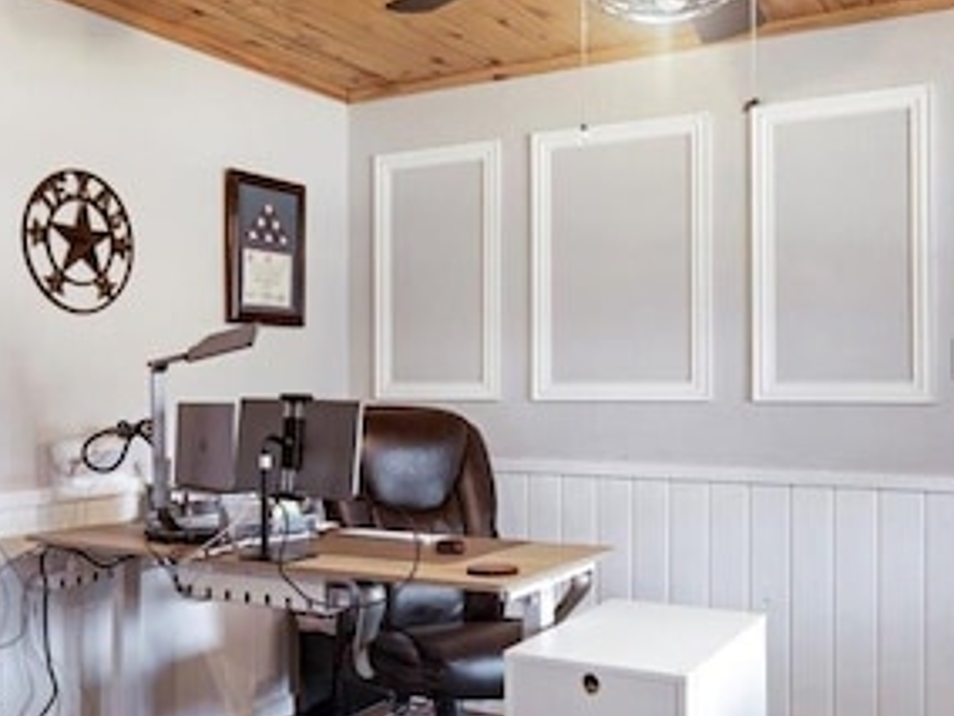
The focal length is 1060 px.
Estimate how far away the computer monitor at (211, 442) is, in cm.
295.9
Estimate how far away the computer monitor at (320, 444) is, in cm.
277.3
